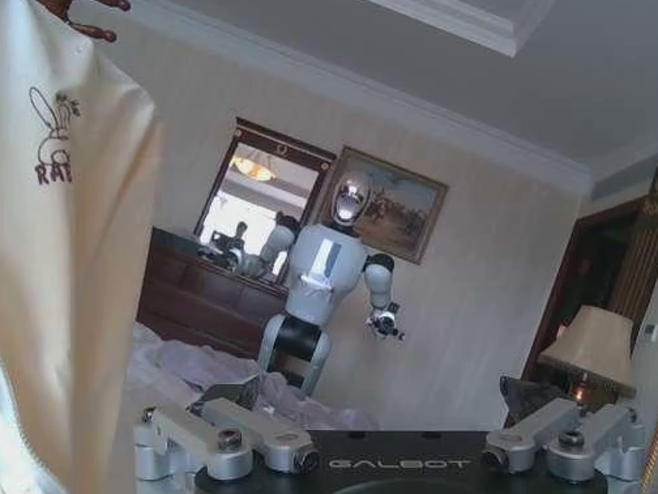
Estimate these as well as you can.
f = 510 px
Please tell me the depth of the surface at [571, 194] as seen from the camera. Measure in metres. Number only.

3.63

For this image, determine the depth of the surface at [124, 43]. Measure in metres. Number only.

3.80

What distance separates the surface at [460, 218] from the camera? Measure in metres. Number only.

3.63

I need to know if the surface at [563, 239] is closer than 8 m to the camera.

Yes.

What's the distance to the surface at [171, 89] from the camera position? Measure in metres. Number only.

3.76

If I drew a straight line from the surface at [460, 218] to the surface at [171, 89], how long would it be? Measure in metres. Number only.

2.26

